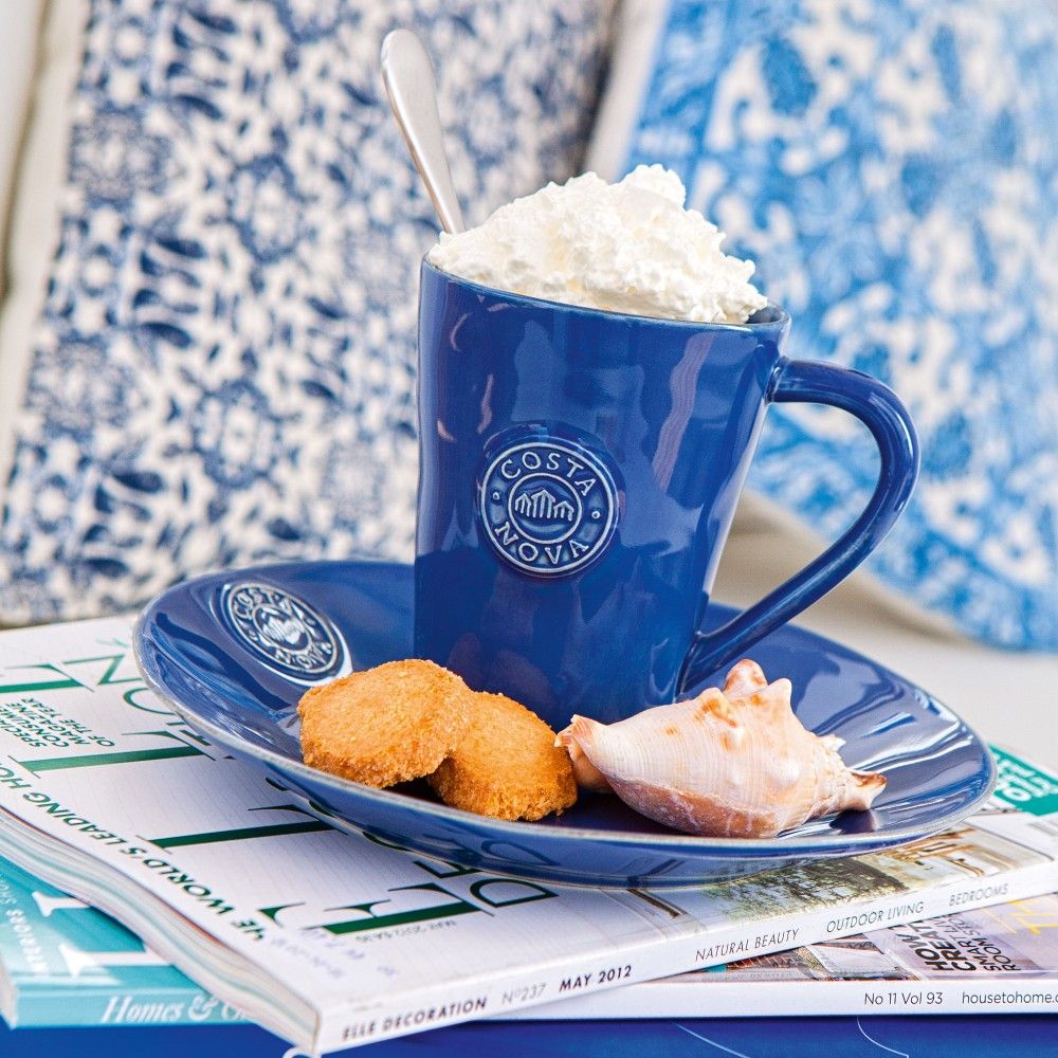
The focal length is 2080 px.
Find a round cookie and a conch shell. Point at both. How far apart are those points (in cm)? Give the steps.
Round cookie: at (384, 722), depth ≈ 47.7 cm
Conch shell: at (721, 761), depth ≈ 47.4 cm
Offset in the image plane ≈ 7.8 cm
Depth offset = 47.7 - 47.4 = 0.3 cm
Distance = √(offset in the image plane² + depth offset²) = √(7.8² + 0.3²) = 7.8 cm
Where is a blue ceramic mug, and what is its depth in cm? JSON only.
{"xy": [605, 491], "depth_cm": 50.8}
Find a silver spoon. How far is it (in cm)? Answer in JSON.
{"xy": [420, 119], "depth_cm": 59.3}
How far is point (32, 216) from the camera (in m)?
0.72
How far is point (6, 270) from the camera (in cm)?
74.2
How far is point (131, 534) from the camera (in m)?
0.75
